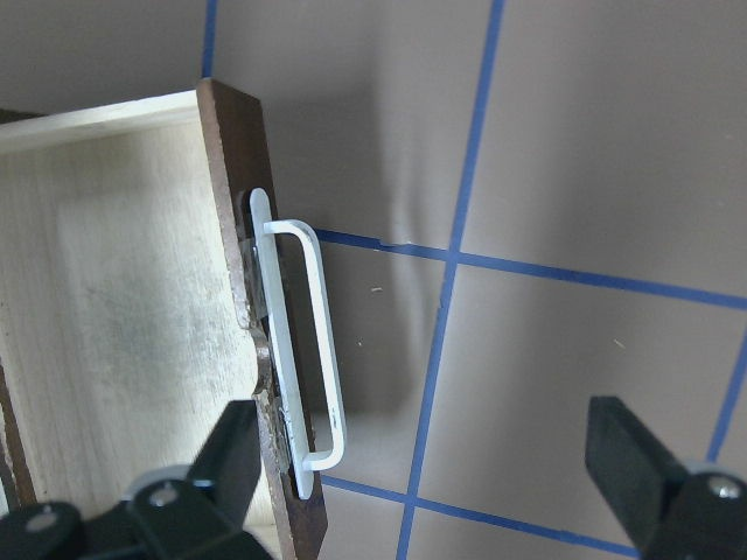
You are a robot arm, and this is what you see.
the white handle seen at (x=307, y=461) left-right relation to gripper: left
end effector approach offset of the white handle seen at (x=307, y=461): 16.9 centimetres
